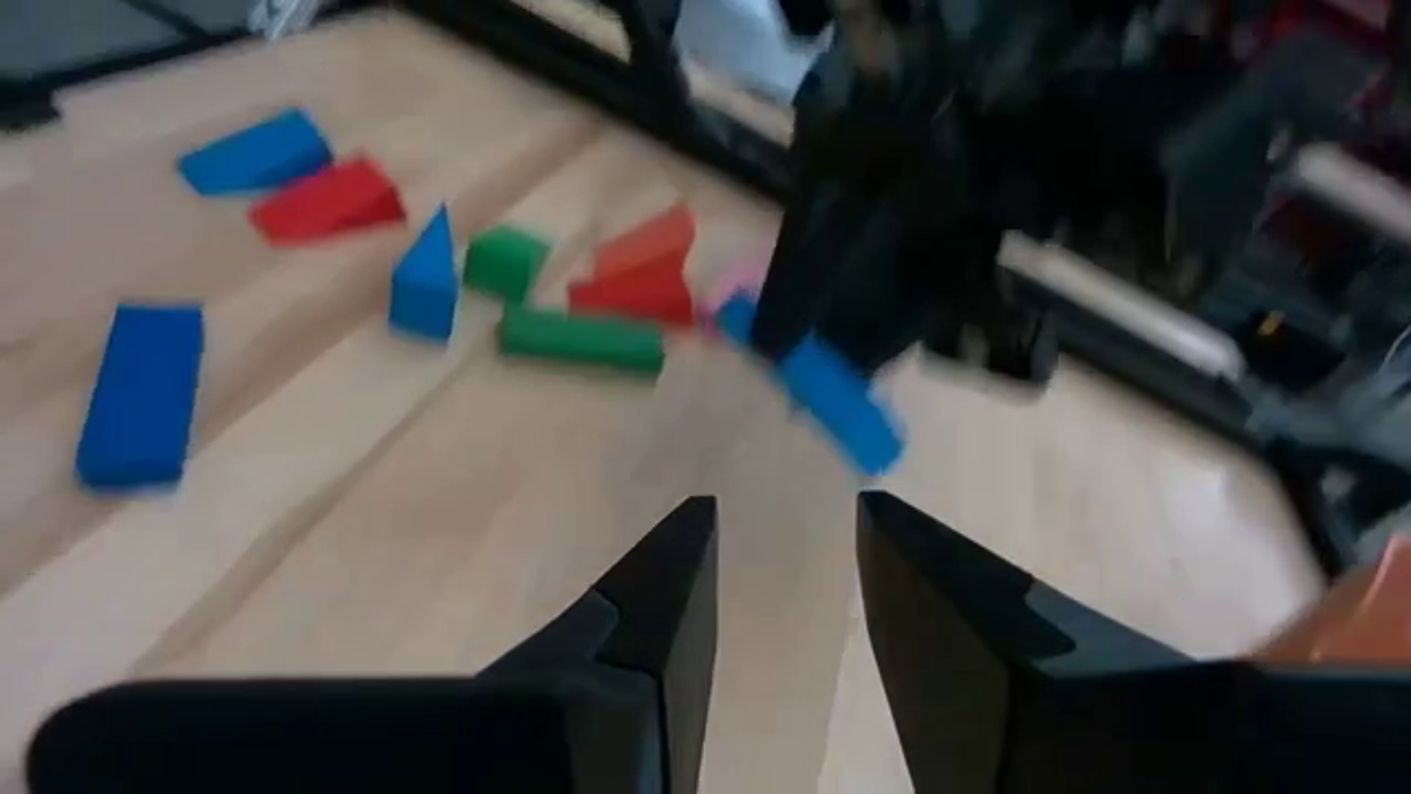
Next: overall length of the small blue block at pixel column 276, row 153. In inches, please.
About 2.3 in
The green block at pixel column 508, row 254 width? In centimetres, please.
About 3.2 cm
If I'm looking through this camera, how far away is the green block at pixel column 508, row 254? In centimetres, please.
About 32.9 cm
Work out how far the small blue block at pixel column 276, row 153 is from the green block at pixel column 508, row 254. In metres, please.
About 0.117 m
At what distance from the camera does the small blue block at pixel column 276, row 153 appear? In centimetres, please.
About 32.7 cm
